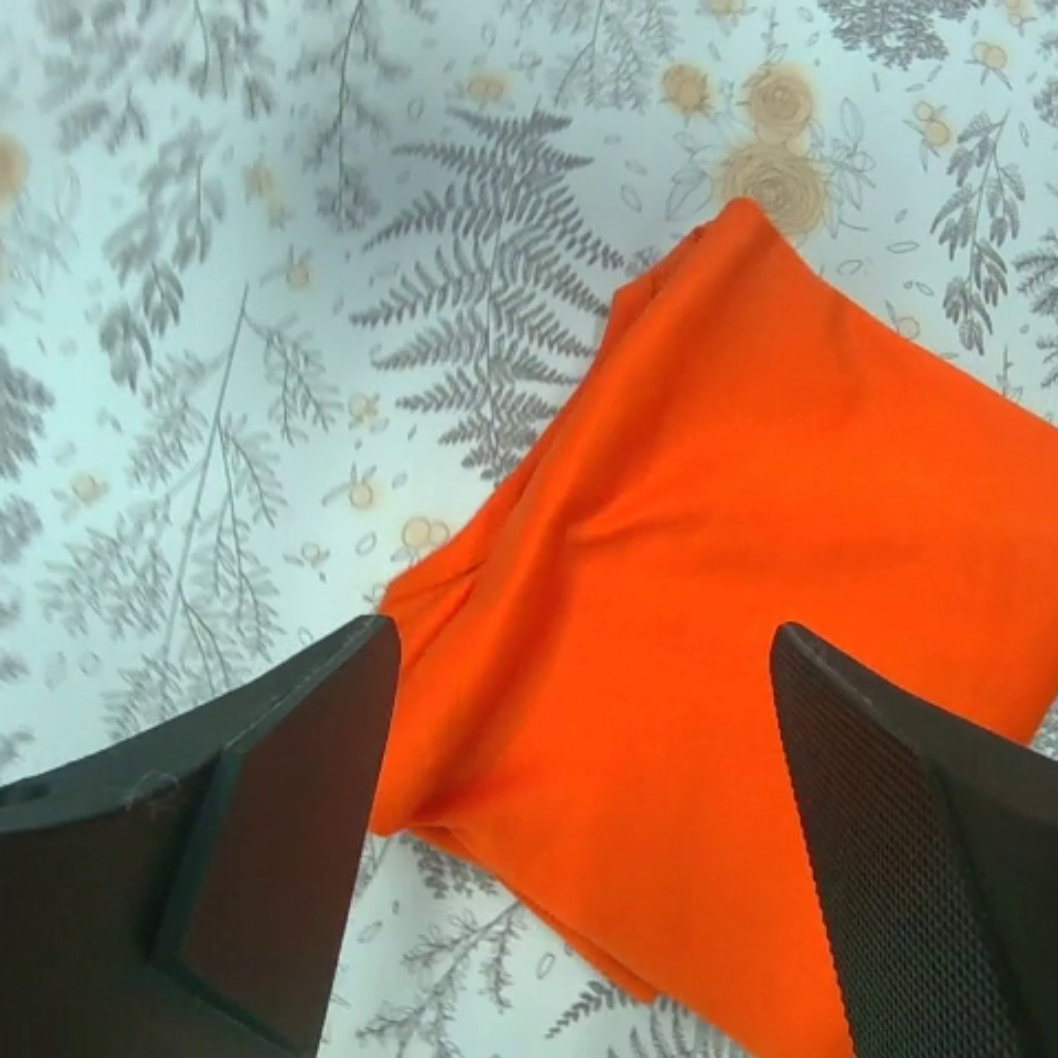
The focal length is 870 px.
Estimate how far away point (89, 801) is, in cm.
7.1
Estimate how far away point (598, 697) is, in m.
0.283
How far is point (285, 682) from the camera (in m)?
0.111
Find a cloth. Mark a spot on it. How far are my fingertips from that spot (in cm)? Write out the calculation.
Where the fingertips would meet: at (576, 641), depth ≈ 14.9 cm
Cloth: at (761, 461), depth ≈ 28.6 cm
Forward = object depth - fingertip depth = 28.6 - 14.9 = 13.7 cm
Right of the fingertips ≈ 6.0 cm
Down from the fingertips ≈ -4.3 cm
Total distance = sqrt(forward^2 + right^2 + down^2) = sqrt(13.7^2 + 6.0^2 + (-4.3)^2) = 15.6 cm
